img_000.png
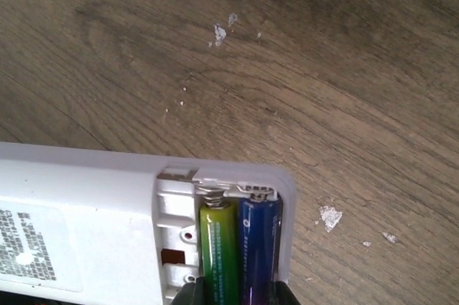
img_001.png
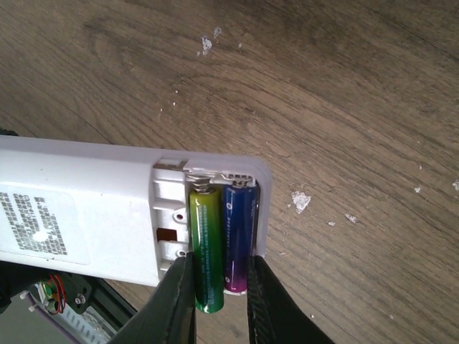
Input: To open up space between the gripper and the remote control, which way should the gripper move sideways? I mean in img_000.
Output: right
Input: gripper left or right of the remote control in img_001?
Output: right
